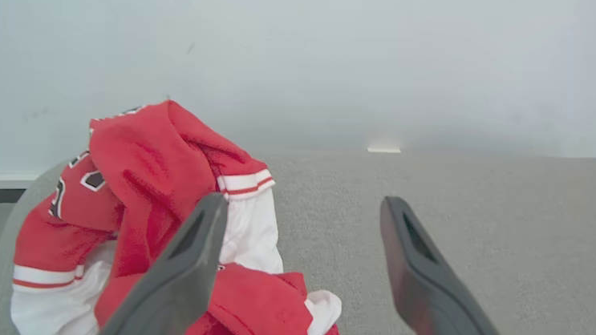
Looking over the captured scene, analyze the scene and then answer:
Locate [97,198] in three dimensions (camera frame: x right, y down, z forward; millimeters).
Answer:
(-122, 19, 238)

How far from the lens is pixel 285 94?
2.053 ft

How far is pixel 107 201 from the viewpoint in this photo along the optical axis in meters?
0.238

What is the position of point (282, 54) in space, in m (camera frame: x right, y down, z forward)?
(-0.024, -0.166, 0.581)

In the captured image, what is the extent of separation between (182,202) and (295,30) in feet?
1.330

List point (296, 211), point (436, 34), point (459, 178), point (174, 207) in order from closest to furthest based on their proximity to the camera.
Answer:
1. point (174, 207)
2. point (296, 211)
3. point (459, 178)
4. point (436, 34)

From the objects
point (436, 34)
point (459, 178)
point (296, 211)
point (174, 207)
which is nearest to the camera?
point (174, 207)

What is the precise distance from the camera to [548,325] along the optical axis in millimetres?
323

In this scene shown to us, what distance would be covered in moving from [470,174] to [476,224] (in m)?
0.083

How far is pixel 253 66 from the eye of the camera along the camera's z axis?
23.04 inches

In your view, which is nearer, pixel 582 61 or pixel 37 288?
pixel 37 288

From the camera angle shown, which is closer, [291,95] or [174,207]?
[174,207]

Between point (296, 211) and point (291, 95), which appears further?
point (291, 95)

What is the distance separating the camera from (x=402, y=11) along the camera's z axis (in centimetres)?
55.6

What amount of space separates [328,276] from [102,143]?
0.207 metres

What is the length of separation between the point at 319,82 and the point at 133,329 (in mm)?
580

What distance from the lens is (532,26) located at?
1.948ft

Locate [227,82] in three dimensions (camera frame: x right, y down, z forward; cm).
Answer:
(-10.9, -12.9, 60.0)

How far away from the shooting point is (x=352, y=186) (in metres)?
0.424

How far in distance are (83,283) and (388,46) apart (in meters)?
0.507

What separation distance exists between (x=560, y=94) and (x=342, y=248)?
23.11 inches

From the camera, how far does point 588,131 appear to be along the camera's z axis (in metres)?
0.779

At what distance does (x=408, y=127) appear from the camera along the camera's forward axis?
705 millimetres
